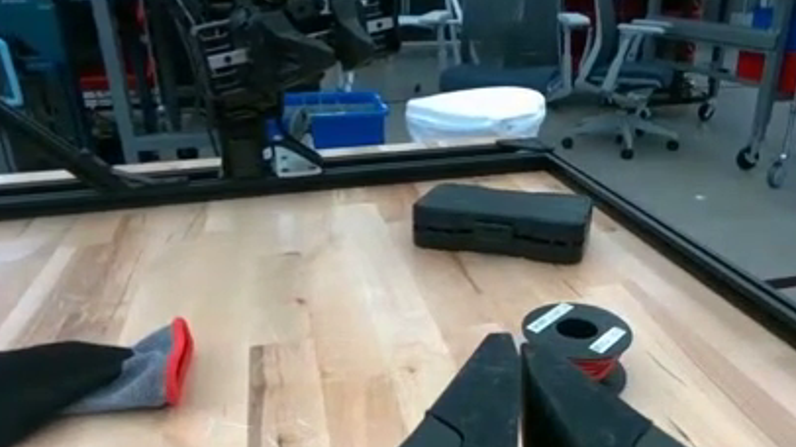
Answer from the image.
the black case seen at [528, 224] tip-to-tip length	0.157 metres
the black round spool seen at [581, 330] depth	0.403 metres
